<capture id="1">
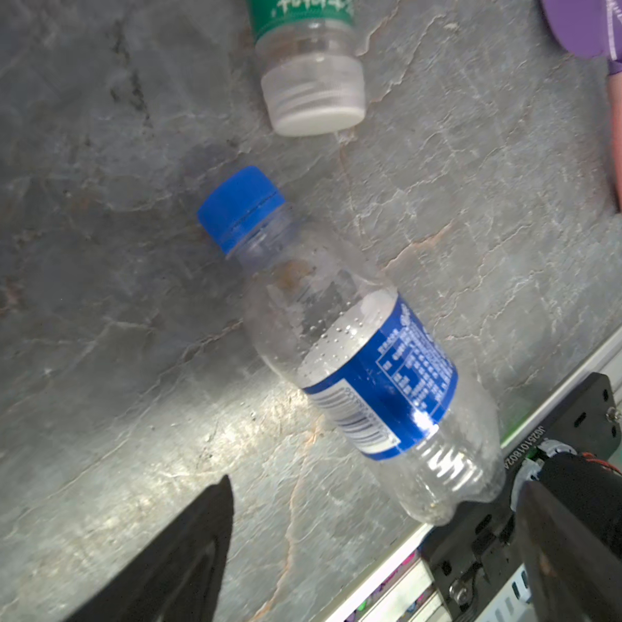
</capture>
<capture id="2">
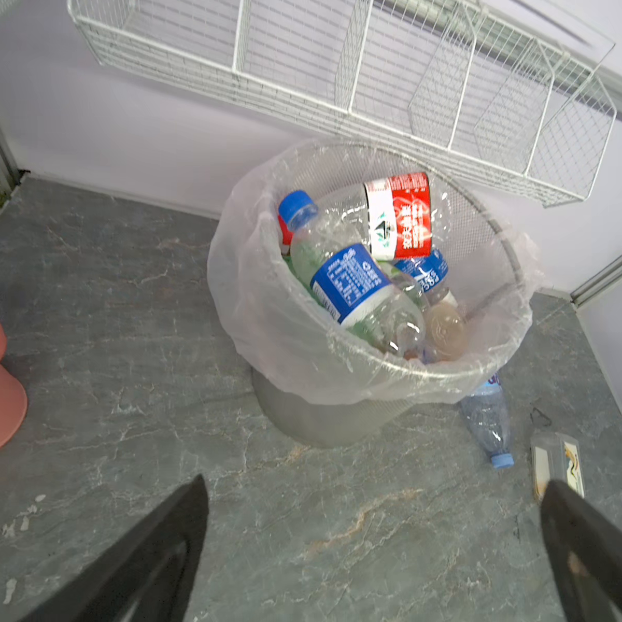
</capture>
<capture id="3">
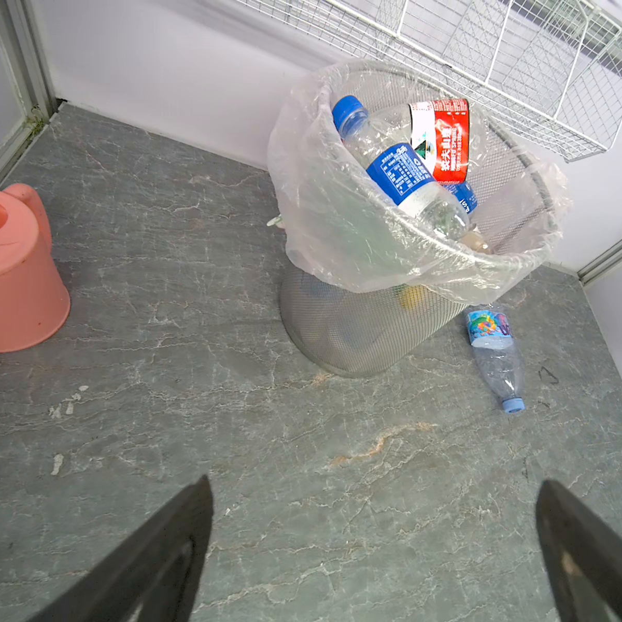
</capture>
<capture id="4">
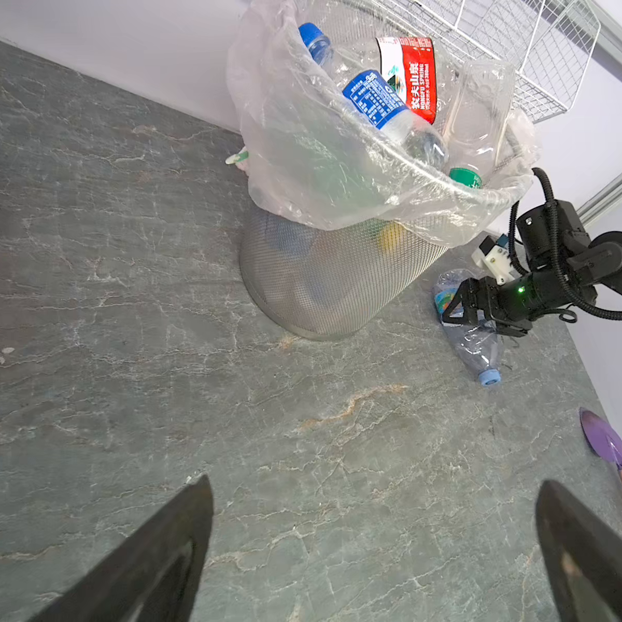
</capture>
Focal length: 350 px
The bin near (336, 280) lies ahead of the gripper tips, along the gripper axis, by 0.281 meters.
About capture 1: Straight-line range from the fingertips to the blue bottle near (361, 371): 0.039 meters.
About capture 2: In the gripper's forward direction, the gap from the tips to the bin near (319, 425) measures 0.244 meters.
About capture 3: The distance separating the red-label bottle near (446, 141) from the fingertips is 0.356 meters.
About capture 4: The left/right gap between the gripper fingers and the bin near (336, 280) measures 0.029 meters to the left.
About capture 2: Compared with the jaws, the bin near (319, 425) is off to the left.
